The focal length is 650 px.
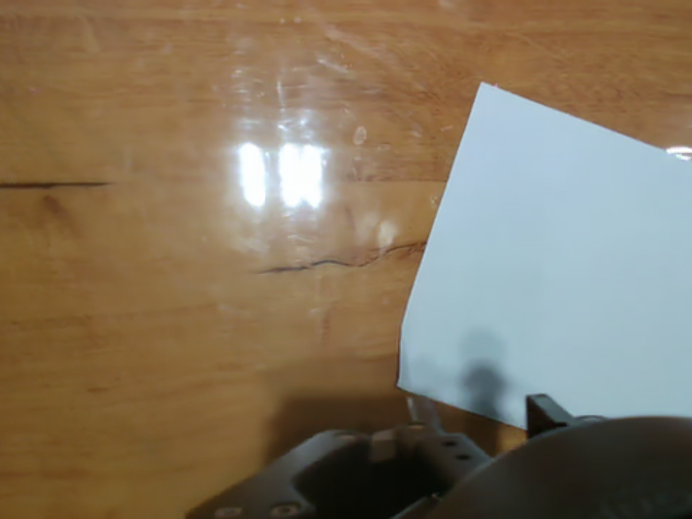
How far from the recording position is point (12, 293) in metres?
0.406

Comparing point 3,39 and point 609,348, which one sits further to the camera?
point 609,348

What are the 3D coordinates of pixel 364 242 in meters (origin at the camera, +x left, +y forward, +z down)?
(-0.012, 0.425, -0.011)

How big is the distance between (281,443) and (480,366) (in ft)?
0.456

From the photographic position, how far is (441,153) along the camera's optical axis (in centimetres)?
43.1

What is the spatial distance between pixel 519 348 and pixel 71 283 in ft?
0.951

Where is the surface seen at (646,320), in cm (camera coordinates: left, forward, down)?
(-20.6, 44.0, 4.2)

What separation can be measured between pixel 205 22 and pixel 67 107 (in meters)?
0.101

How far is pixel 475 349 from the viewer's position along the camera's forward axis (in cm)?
43.0

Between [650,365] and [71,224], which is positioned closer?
[71,224]

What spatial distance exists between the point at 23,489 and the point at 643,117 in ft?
1.533

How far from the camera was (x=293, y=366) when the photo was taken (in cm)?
42.0

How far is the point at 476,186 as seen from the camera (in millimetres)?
432

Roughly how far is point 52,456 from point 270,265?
17.6 cm

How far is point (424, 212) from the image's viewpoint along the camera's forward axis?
42.9cm

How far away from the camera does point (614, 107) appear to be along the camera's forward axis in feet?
1.449

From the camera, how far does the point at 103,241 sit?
1.348 feet

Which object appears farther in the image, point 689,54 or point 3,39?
point 689,54

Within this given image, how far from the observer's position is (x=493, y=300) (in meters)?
0.432

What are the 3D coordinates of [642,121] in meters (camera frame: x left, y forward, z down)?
(-0.203, 0.443, -0.094)

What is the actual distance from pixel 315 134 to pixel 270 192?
0.156 feet
